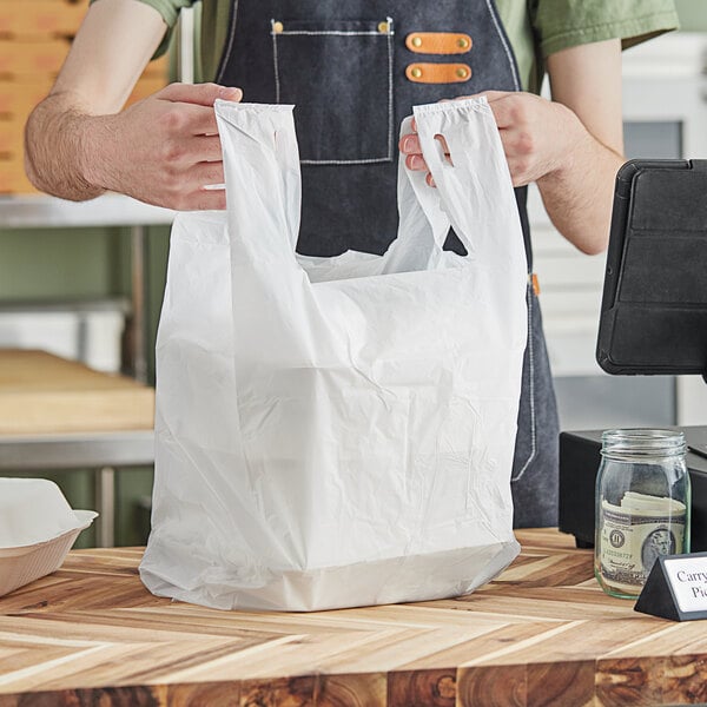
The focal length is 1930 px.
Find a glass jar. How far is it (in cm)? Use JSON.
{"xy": [639, 507], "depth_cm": 193.9}
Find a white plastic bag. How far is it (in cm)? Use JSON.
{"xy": [338, 385], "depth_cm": 183.2}
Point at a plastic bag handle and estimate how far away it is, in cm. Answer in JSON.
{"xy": [261, 182], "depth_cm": 186.4}
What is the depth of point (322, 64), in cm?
258.6
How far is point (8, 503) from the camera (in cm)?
199.8
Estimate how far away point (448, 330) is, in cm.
188.7
